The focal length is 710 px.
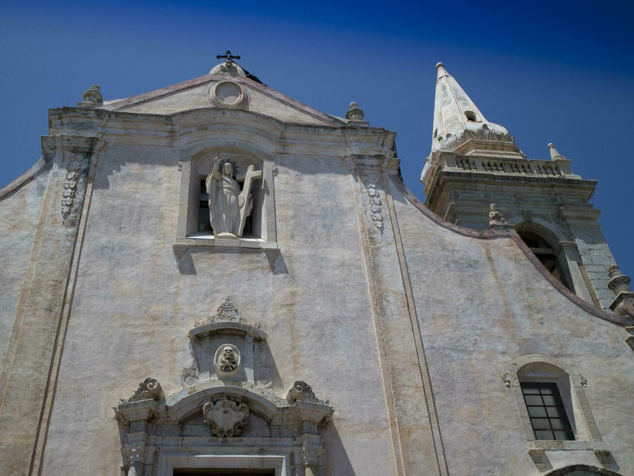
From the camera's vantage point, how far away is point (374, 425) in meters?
9.95

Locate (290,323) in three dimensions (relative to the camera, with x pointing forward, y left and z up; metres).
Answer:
(10.82, 0.40, -1.31)

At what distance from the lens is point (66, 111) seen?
503 inches

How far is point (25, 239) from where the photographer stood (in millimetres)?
11071

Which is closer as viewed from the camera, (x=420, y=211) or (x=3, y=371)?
(x=3, y=371)

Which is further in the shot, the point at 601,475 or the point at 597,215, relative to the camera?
the point at 597,215

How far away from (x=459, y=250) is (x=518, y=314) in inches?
58.9

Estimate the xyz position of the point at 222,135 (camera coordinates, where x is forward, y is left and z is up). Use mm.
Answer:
(13317, 1769, 1920)

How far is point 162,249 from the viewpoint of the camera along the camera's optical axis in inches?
446

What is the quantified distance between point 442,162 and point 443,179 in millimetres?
989

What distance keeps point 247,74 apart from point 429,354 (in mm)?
12011

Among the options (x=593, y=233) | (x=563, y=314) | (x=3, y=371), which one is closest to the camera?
(x=3, y=371)

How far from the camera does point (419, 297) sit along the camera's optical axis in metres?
11.6

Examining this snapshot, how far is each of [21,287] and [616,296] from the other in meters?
9.74

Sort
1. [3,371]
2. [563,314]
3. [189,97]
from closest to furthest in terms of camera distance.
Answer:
[3,371] → [563,314] → [189,97]

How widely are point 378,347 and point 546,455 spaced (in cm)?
279

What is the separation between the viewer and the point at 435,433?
10006 mm

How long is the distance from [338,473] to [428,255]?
4253 mm

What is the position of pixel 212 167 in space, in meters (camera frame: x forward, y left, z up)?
(13.17, 1.95, 1.31)

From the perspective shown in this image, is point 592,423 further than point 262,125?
No

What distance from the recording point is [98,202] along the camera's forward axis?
11.8 meters

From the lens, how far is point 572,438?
415 inches

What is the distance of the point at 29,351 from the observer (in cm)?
979
